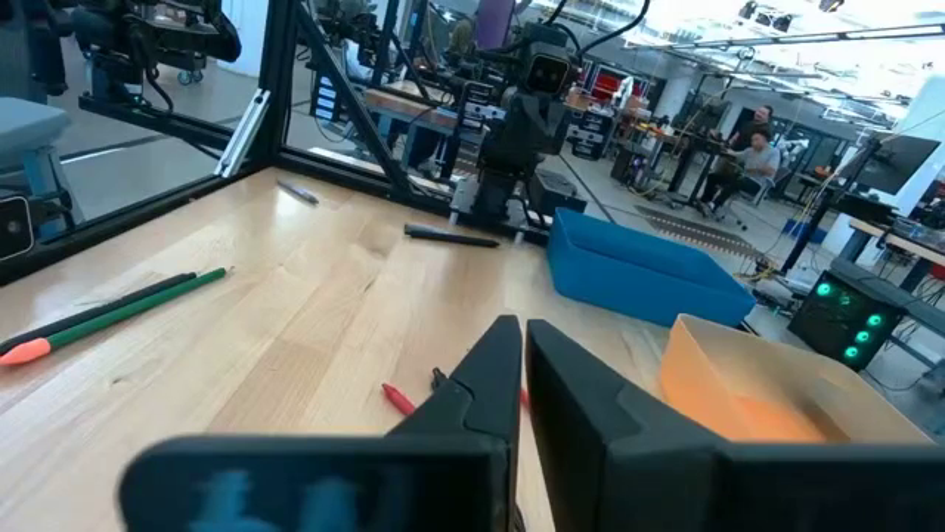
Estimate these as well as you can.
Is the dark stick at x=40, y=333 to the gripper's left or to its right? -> My answer: left.
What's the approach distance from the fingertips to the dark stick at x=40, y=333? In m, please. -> That'd be 0.165 meters.
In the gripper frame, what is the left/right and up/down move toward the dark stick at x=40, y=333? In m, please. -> Go 0.280 meters left and 0.090 meters down.
